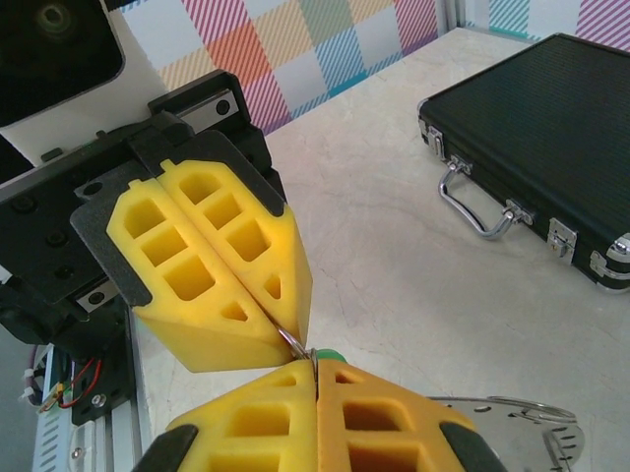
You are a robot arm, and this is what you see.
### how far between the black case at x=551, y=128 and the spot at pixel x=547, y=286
roughly 15.6 cm

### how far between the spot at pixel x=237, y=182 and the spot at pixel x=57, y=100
roughly 6.2 cm

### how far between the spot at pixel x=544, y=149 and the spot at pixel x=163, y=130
roughly 35.5 cm

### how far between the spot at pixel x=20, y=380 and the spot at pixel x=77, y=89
roughly 51.6 cm

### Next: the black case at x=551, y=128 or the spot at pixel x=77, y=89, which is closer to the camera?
Closer: the spot at pixel x=77, y=89

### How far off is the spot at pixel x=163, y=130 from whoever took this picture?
It's about 12.8 cm away.

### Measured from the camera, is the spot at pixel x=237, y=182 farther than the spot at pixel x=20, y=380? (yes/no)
no

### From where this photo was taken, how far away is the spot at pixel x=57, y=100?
Around 11.8 cm.

